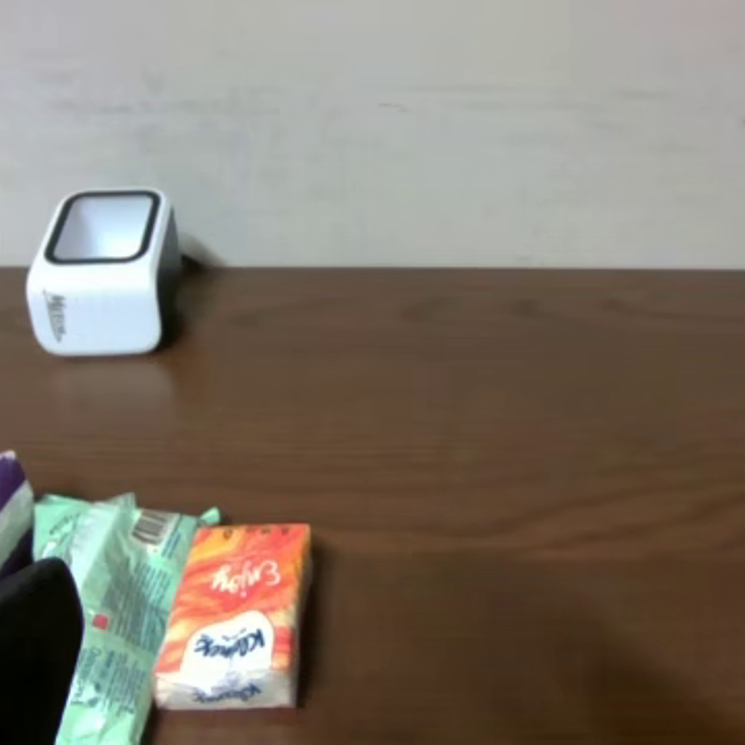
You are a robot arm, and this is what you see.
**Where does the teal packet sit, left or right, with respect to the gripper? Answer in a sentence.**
In this image, the teal packet sits on the gripper's left.

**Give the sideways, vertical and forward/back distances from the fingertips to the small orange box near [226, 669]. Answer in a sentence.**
For the jaws to reach the small orange box, they need to travel 0.065 m to the left, 0.126 m down and 0.101 m forward.

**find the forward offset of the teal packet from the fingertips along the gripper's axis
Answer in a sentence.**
Projected onto the approach axis, the distance from the fingertips to the teal packet comes to 0.153 m.

